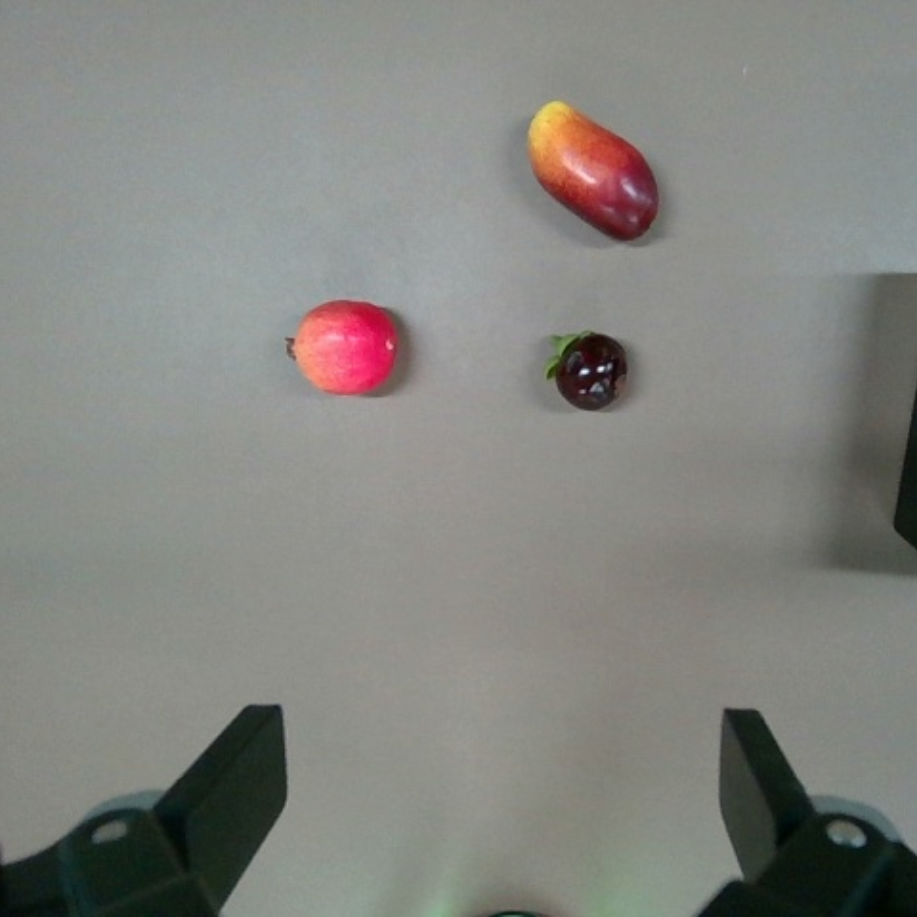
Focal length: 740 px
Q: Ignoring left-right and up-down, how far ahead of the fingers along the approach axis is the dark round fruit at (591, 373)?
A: I'd say 0.420 m.
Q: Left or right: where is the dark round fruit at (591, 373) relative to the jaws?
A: Right, as far as I can tell.
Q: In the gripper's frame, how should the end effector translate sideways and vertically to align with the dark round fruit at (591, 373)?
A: Move the gripper 0.043 m to the right and 0.098 m up.
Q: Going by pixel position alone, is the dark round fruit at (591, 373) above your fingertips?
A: Yes.
